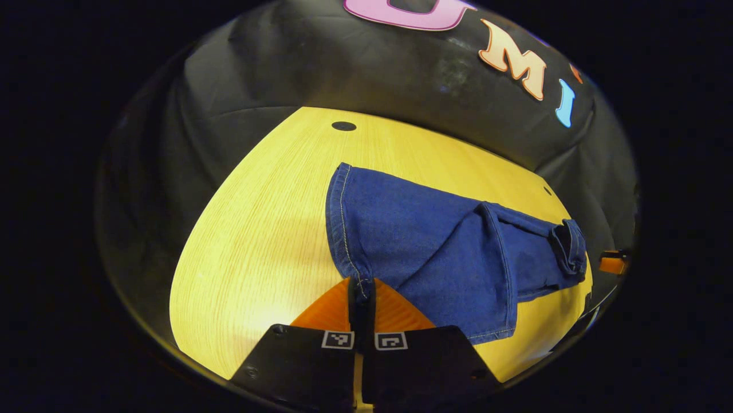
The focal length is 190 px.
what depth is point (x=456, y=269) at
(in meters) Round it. about 0.15 m
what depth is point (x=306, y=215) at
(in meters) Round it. about 0.16 m
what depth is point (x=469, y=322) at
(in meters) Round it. about 0.11 m
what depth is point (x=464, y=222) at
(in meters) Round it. about 0.19 m
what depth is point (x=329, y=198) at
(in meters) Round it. about 0.17 m
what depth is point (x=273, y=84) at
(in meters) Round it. about 0.25 m
